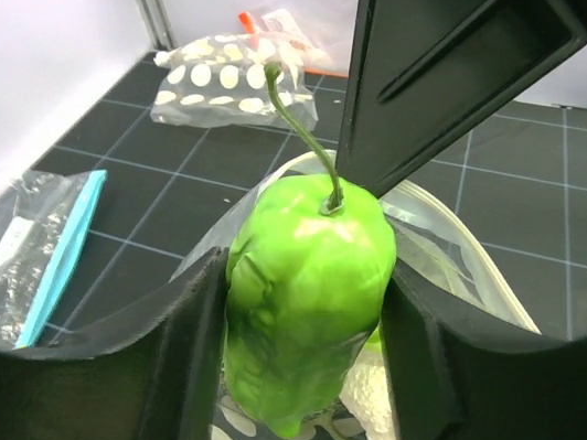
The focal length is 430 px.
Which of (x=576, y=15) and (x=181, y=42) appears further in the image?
(x=181, y=42)

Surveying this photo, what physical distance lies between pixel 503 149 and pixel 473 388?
0.505m

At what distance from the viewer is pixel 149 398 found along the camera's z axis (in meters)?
0.073

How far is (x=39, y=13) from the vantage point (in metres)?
0.557

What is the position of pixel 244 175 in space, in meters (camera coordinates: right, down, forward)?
(-0.058, -0.052, 0.515)

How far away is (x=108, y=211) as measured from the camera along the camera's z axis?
0.500 meters

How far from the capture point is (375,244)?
12.7 centimetres

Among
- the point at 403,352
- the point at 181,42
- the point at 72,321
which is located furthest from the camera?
the point at 181,42

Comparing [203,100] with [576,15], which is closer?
[576,15]

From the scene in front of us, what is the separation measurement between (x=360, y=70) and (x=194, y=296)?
0.083 metres

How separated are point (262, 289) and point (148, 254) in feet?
1.177

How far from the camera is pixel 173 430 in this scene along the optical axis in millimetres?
86

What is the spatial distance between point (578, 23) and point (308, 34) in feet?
2.016

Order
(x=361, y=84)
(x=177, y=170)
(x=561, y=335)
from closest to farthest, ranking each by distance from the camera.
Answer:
(x=361, y=84) < (x=561, y=335) < (x=177, y=170)

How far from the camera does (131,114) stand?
2.019ft

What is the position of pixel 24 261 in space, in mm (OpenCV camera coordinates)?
(-263, 41, 434)

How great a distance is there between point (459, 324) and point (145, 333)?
5.8 centimetres

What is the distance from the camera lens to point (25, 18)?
0.543 m

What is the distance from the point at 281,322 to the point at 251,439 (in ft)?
0.792

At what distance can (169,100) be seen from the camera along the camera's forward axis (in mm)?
566

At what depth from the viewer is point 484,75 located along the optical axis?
0.118 metres

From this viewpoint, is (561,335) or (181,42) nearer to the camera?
(561,335)

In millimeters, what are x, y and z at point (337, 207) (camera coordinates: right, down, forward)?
(13, -3, 123)
